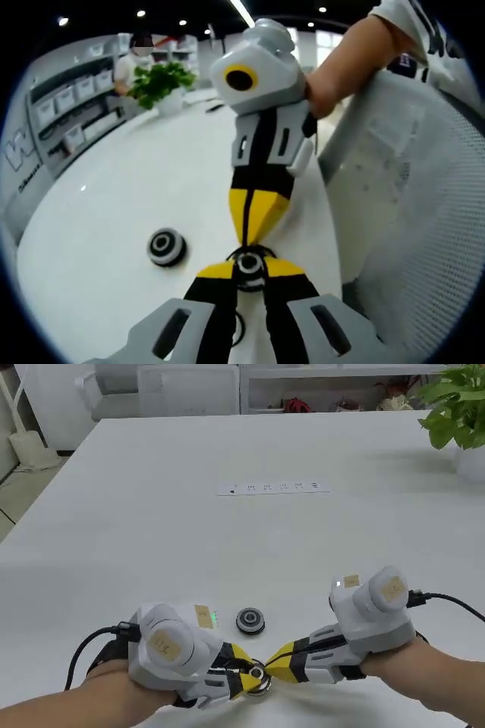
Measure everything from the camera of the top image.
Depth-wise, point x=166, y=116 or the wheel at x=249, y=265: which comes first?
wheel at x=249, y=265
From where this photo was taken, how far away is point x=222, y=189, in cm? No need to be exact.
22
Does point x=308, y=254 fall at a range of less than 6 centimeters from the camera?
no
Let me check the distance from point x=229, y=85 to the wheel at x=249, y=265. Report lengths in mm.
152
